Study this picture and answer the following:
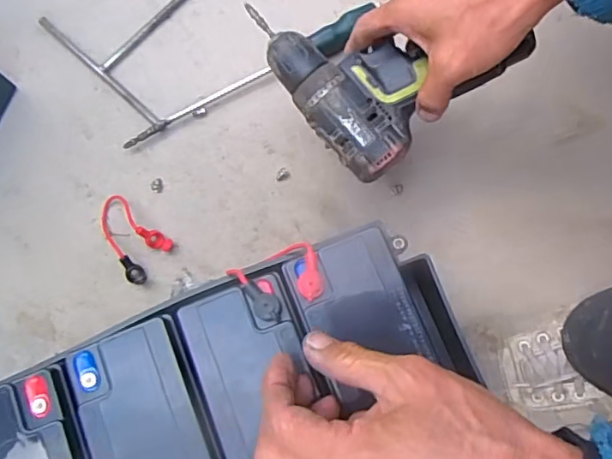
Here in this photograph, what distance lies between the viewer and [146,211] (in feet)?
1.84

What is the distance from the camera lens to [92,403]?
1.178 ft

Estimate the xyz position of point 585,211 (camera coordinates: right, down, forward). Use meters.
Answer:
(0.276, -0.018, 0.550)

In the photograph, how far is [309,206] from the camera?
21.87 inches

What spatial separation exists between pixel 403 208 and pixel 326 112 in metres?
0.15

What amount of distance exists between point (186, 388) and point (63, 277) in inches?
10.24

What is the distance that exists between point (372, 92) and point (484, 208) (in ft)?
0.61

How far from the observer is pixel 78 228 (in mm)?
567

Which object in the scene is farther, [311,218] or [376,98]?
[311,218]

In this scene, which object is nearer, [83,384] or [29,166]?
[83,384]

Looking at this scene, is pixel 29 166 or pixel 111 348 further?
pixel 29 166

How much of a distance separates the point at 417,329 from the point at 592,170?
321mm

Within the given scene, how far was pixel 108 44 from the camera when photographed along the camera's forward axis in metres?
0.60

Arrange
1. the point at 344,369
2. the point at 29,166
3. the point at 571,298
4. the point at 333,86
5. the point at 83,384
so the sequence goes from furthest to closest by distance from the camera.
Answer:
1. the point at 29,166
2. the point at 571,298
3. the point at 333,86
4. the point at 83,384
5. the point at 344,369

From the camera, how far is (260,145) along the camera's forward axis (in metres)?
0.57

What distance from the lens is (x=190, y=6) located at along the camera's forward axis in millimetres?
606

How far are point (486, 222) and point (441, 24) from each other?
23.0 centimetres

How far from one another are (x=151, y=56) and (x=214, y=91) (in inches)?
3.35

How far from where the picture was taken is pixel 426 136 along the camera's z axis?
562 mm

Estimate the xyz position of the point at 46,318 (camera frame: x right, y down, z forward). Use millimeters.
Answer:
(-256, 89, 550)

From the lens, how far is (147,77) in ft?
1.94

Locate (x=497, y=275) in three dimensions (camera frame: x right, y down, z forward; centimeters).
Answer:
(18.5, 4.4, 53.6)

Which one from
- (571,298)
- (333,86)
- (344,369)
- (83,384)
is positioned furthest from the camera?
(571,298)
